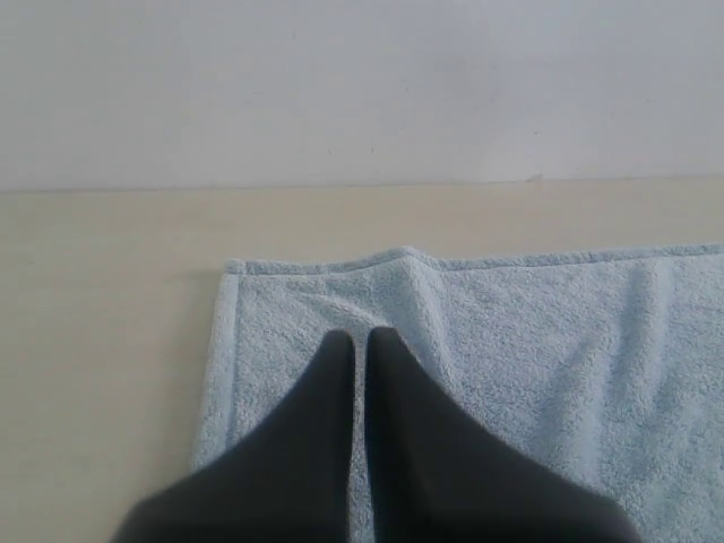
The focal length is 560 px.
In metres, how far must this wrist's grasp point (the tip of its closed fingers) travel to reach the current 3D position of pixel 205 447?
0.256

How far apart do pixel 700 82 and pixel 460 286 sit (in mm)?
465

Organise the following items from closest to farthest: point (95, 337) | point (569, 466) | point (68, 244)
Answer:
point (569, 466) < point (95, 337) < point (68, 244)

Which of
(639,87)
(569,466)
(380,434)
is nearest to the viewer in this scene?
(380,434)

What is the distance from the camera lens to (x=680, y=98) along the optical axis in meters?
0.711

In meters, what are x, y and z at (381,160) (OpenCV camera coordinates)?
(0.027, -0.108, 0.695)

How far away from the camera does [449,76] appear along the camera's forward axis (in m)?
0.651

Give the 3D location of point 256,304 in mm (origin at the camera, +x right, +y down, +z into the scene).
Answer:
(-87, 49, 465)

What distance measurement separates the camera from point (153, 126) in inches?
24.80

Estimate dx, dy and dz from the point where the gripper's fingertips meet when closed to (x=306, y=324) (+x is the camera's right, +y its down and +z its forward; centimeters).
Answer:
(-4.5, 3.1, 32.7)

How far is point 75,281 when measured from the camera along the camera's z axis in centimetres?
49.3

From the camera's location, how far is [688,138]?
2.436 ft

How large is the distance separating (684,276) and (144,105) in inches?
22.80

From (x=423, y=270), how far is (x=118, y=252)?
292 mm

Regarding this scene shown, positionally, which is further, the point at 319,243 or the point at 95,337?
the point at 319,243

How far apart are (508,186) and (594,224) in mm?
129

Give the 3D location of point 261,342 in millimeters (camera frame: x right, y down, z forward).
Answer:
(-75, 73, 424)

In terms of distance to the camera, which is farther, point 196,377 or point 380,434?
point 196,377

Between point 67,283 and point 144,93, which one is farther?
point 144,93

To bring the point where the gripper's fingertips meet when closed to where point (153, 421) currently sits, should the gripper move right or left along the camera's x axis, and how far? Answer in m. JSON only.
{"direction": "left", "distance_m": 0.133}

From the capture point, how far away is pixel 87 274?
1.651 ft

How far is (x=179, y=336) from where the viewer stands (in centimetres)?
43.1

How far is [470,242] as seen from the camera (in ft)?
1.900

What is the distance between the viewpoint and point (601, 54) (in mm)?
665

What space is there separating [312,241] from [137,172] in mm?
244

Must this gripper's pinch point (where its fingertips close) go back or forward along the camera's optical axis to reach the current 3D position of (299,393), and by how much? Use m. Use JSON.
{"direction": "back", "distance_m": 0.032}

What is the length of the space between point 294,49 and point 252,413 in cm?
40.3
